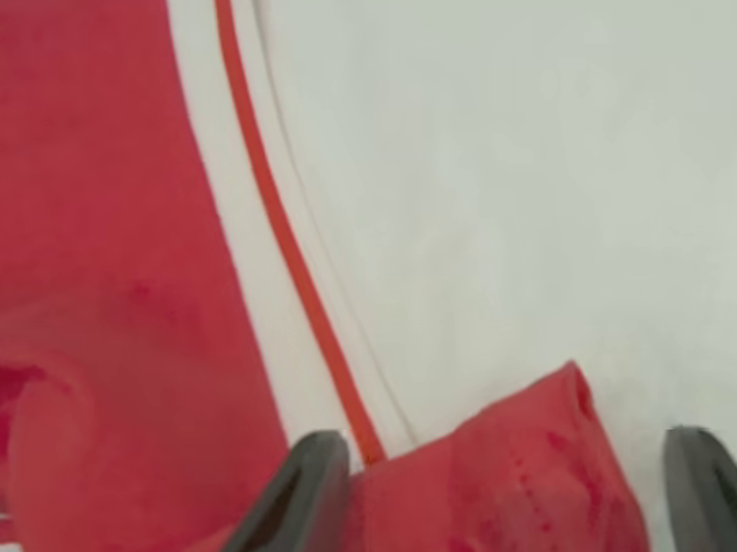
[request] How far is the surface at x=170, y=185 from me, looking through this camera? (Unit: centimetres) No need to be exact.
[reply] Close to 16 cm.
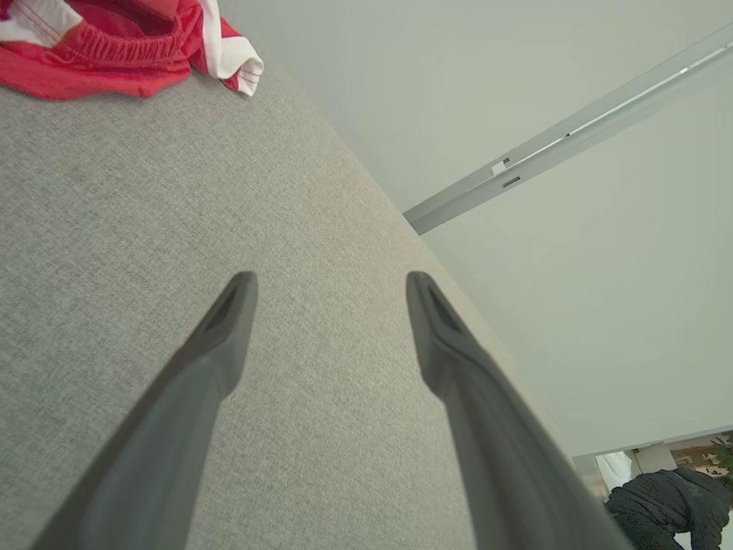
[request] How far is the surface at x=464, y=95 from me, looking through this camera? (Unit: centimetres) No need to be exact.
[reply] Close to 69 cm.
